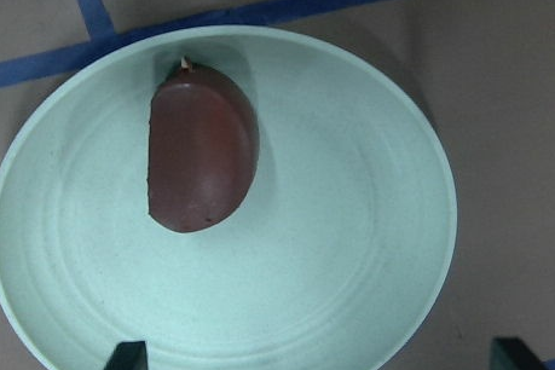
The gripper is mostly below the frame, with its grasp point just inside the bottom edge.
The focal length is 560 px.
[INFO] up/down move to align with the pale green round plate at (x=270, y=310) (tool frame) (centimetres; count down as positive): 3.7
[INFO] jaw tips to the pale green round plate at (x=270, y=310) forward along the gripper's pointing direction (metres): 0.121
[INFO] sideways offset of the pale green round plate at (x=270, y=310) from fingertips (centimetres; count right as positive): -1.4
